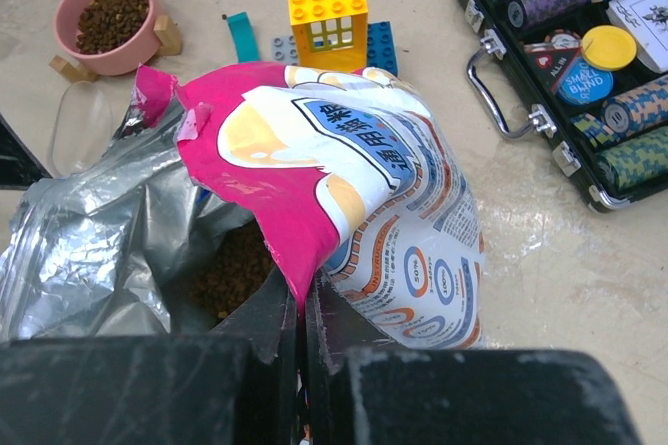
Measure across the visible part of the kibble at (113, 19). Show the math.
Real span ≈ 9.5 cm
Opposite edges: (78, 35), (148, 4)
Apparent span = √((148 - 78)² + (35 - 4)²) = 77 px
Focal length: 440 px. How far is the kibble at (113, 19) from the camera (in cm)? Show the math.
Distance = focal length · real span / apparent span = 440 · 9.5 / 77 = 54.3 cm
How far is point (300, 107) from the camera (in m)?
0.17
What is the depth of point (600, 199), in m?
0.38
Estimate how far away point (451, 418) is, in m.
0.03
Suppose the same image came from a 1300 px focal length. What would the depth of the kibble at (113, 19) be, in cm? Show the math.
Distance = focal length · real span / apparent span = 1300 · 9.5 / 77 = 160.4 cm
